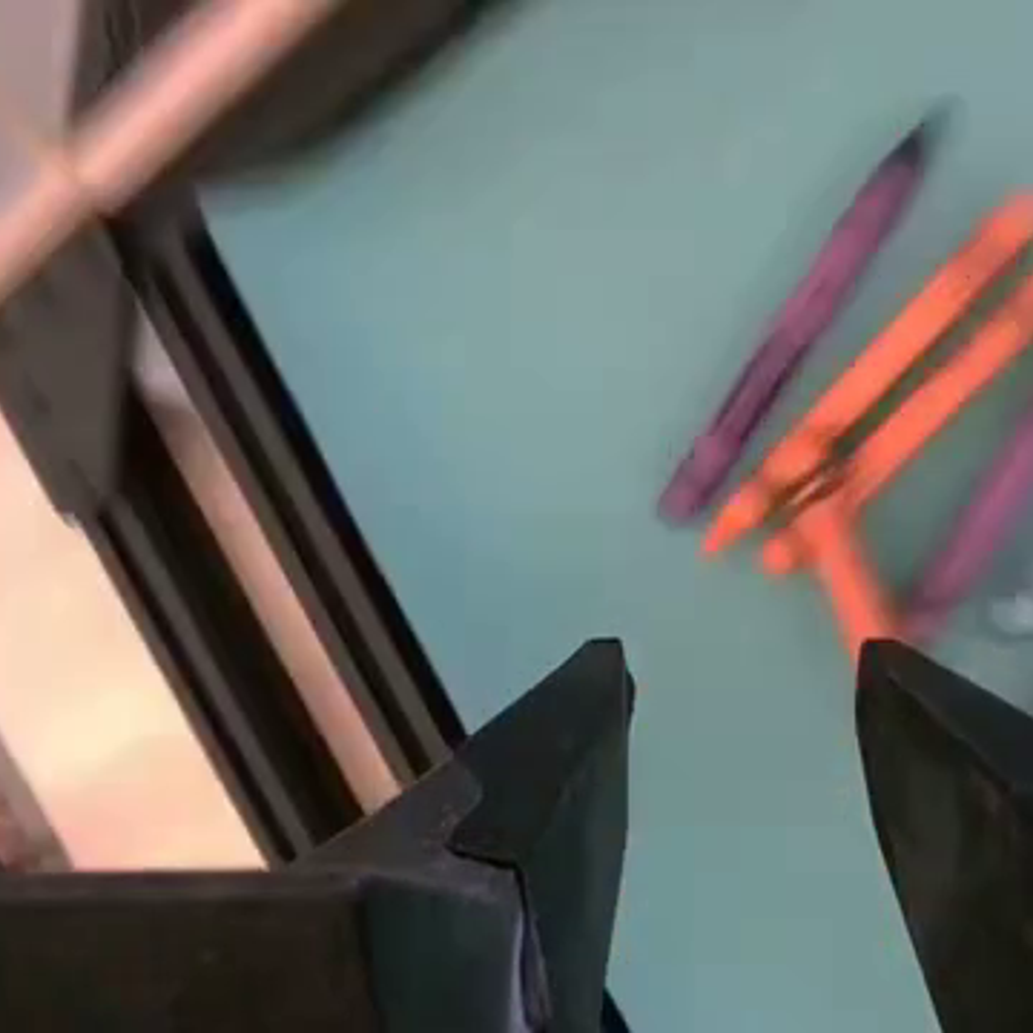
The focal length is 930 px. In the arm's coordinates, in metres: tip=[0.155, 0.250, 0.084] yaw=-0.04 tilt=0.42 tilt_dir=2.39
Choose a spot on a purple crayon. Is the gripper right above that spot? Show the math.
Purple crayon: at (873, 213)
Spot straight below the gripper: (828, 602)
Error right in the picture ≈ 0.008 m
Error up in the picture ≈ 0.068 m
Picture right, in the arm's axes = (cos(yaw), sin(yaw)) = (cos(-0.04), sin(-0.04)) = (0.999, -0.040)
Picture up, in the arm's axes = (-sin(yaw), cos(yaw)) = (0.040, 0.999)
Move = error right * picture right + error up * picture up = 0.008 * (0.999, -0.040) + 0.068 * (0.040, 0.999) = (0.011, 0.068) m
Target = tip + move = (0.155, 0.250) + (0.011, 0.068) = (0.166, 0.318) m
Distance to move = sqrt(0.011^2 + 0.068^2) = 0.069 m
Lined up (within 0.02 m)? 0.069 >= 0.02, so no
